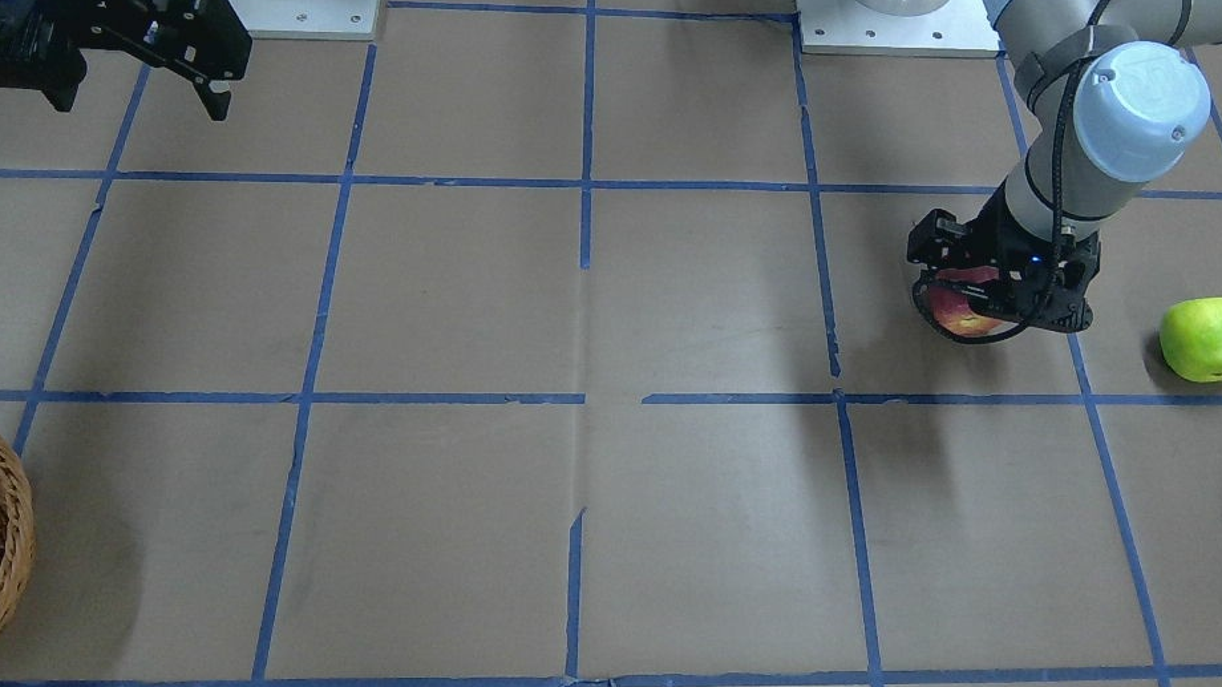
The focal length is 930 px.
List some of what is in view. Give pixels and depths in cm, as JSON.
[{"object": "green apple", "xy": [1201, 339], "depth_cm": 84.1}]
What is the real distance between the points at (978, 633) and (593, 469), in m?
0.350
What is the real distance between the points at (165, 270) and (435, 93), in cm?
32.8
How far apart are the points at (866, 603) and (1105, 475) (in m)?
0.256
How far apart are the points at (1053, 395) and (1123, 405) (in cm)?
6.5
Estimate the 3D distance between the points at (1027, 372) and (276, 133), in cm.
80.4
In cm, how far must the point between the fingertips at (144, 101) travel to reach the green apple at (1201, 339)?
87.1
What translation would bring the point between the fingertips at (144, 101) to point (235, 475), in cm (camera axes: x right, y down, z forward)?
-5.1, 28.3, 23.6
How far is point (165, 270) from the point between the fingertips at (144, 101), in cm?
38.6
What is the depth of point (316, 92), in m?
1.016
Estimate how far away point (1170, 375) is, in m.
0.887
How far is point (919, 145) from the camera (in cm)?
102.0
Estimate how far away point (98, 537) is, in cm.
77.2
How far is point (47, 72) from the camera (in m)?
0.401
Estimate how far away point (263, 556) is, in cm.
76.9
